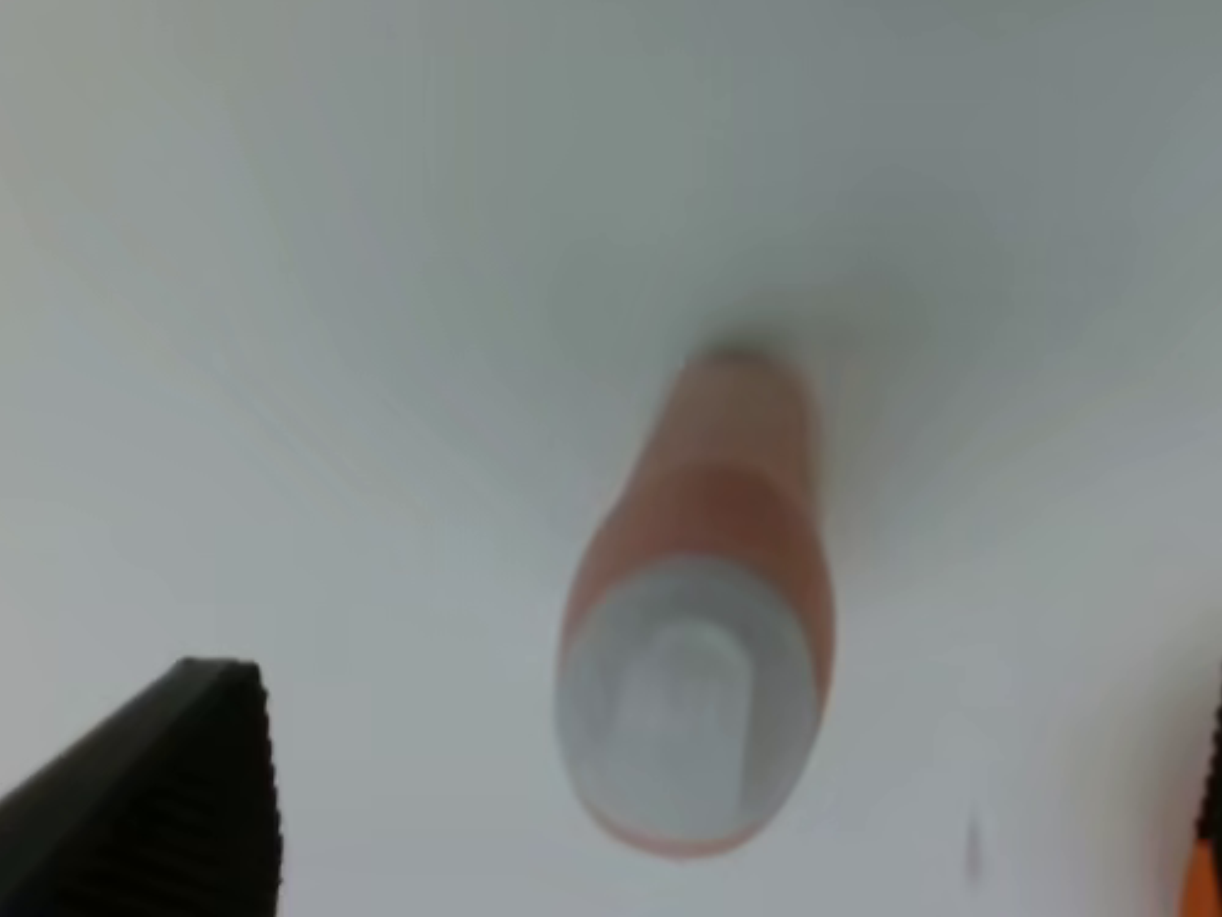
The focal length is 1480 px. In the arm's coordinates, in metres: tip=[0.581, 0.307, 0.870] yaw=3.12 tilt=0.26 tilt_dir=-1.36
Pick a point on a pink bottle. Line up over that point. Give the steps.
Pink bottle: pixel (697, 627)
Spot straight below the gripper: (751, 486)
Error right in the picture ≈ -0.006 m
Error up in the picture ≈ -0.008 m
Picture right, in the arm's axes = (cos(yaw), sin(yaw)) = (cos(3.12), sin(3.12)) = (-1.000, 0.022)
Picture up, in the arm's axes = (-sin(yaw), cos(yaw)) = (-0.022, -1.000)
Move = error right * picture right + error up * picture up = -0.006 * (-1.000, 0.022) + (-0.008) * (-0.022, -1.000) = (0.006, 0.008) m
Goal = tip + move = (0.581, 0.307) + (0.006, 0.008) = (0.587, 0.315) m
Distance to move = sqrt(0.006^2 + 0.008^2) = 0.010 m
Lined up to begin with (within 0.02 m)? 0.010 < 0.02, so yes
